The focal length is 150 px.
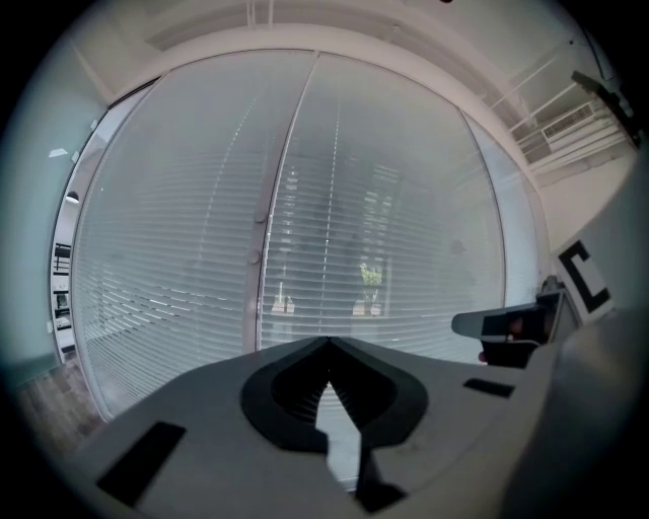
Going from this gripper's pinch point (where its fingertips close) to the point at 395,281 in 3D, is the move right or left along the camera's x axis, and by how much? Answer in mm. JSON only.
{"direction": "right", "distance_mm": 192}

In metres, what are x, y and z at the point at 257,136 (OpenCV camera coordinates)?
(-0.212, -0.382, 0.371)

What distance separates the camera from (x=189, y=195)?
325 mm

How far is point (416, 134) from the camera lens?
0.490 meters

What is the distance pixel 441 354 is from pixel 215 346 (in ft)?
2.340

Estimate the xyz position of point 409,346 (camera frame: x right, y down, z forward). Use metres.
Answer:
(0.255, 0.264, 0.400)

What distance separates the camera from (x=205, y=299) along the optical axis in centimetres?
31.5

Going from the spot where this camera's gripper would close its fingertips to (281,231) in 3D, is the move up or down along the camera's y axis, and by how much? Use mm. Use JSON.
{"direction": "up", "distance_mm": 125}

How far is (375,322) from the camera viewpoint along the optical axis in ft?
1.280

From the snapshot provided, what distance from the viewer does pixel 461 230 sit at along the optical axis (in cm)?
48.1

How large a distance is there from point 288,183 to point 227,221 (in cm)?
18.7

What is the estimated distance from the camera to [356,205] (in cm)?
41.3

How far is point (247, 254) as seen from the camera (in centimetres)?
34.2

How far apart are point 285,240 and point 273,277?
0.311ft

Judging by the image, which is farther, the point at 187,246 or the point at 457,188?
the point at 457,188

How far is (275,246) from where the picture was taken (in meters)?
0.363

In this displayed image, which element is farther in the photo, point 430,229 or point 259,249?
point 430,229

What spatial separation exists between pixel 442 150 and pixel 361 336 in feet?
2.784

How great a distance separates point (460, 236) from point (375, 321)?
47.4cm

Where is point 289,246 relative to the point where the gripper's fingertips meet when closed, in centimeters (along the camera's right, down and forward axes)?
(-9.9, -8.7, 26.3)

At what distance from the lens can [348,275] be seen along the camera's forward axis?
392 millimetres

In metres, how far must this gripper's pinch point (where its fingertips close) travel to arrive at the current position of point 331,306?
0.273

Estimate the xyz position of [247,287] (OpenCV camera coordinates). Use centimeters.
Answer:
(-18.3, 6.4, 33.4)

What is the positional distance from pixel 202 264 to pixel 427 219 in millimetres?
678
